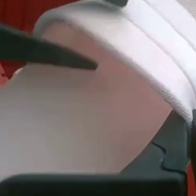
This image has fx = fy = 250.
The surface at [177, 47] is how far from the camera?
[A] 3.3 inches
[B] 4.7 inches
[B] 4.7 inches
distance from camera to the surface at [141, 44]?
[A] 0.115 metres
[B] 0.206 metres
[A] 0.115 metres
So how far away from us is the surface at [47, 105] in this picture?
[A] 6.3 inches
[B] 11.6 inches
[A] 6.3 inches
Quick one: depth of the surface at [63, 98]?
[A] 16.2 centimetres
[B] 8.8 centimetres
[A] 16.2 centimetres
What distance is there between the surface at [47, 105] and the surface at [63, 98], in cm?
1.0 centimetres
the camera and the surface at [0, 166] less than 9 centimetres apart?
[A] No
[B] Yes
[A] No
